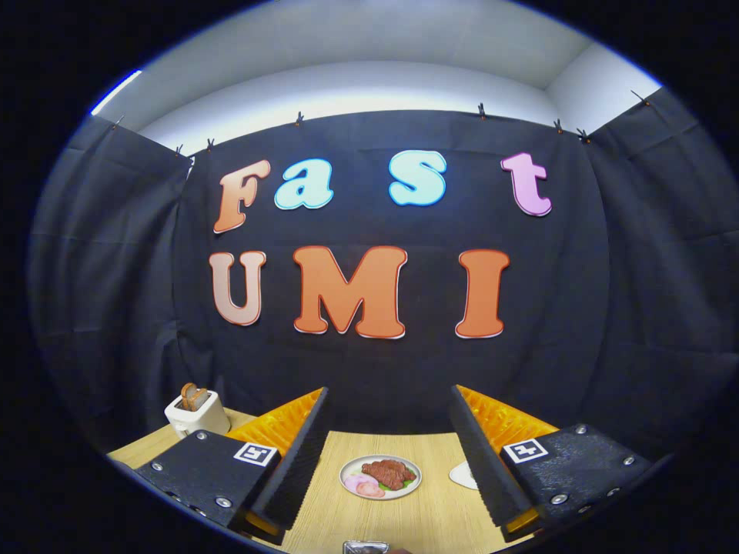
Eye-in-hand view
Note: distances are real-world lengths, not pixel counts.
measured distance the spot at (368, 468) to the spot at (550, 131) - 135.9 centimeters
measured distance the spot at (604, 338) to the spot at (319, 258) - 104.0 centimeters
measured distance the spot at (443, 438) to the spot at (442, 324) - 42.8 centimeters
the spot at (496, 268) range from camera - 65.3 centimeters
